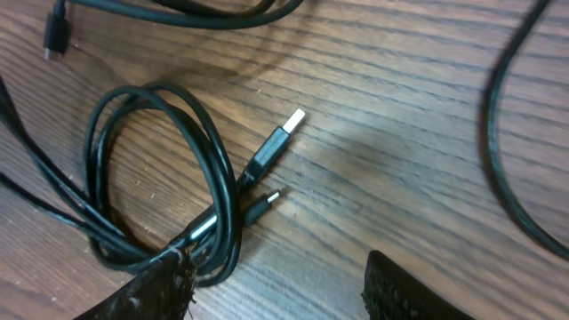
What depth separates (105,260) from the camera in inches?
6.91

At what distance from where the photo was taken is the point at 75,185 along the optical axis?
0.183 meters

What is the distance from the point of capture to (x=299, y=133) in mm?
149

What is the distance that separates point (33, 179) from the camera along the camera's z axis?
19.8 cm

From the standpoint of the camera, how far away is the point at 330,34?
0.482 feet

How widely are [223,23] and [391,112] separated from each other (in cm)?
9.3

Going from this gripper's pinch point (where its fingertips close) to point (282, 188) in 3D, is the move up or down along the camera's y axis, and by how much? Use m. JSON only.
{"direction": "up", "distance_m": 0.020}

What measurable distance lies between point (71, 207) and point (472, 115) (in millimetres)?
229

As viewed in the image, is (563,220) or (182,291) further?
(563,220)

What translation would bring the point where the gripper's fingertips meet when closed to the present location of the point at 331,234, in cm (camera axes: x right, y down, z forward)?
(2.5, 0.3, 4.8)

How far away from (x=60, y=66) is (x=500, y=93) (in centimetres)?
26.0

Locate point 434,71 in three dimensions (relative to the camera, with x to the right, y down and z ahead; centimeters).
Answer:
(7.1, -4.1, 13.3)

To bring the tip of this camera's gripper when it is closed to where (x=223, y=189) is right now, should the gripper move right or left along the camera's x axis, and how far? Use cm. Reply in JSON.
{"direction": "left", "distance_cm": 2.5}

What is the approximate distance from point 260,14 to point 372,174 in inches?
4.05

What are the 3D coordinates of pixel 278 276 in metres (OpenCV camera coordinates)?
(-0.002, 0.061, 0.149)

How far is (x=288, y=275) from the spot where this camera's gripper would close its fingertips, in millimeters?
59

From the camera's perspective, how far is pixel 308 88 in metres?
0.149

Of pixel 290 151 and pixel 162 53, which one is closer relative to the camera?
pixel 290 151

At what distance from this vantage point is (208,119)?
135mm

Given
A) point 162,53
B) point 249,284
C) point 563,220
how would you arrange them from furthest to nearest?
point 162,53, point 249,284, point 563,220

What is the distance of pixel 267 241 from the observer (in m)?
0.152

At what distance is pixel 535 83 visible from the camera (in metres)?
0.123

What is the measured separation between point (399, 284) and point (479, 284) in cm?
8.4

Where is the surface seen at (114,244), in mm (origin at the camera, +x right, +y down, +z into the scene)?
(-100, 51, 170)

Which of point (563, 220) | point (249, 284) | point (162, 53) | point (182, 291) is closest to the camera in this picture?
point (182, 291)

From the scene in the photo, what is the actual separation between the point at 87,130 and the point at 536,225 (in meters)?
0.241

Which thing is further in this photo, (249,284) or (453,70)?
(249,284)
